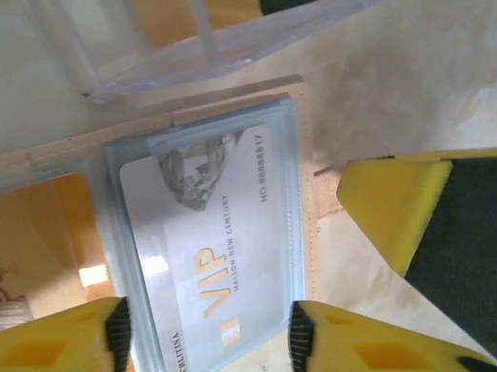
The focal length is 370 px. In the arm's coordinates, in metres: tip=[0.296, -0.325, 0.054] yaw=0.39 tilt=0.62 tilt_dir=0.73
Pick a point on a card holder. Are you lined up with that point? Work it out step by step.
Card holder: at (79, 166)
Where the gripper would land, going straight down: (145, 257)
Offset right in the image: about -0.019 m
Offset up in the image: about 0.034 m
Image right, in the arm's axes = (cos(yaw), sin(yaw)) = (cos(0.39), sin(0.39)) = (0.925, 0.380)
Image up, in the arm's axes = (-sin(yaw), cos(yaw)) = (-0.380, 0.925)
Move = offset right * image right + offset up * image up = -0.019 * (0.925, 0.380) + 0.034 * (-0.380, 0.925) = (-0.030, 0.024) m
Goal = tip + move = (0.296, -0.325) + (-0.030, 0.024) = (0.266, -0.301) m
Length of the move = sqrt((-0.030)^2 + 0.024^2) = 0.038 m
Lined up (within 0.02 m)? 0.038 >= 0.02, so no
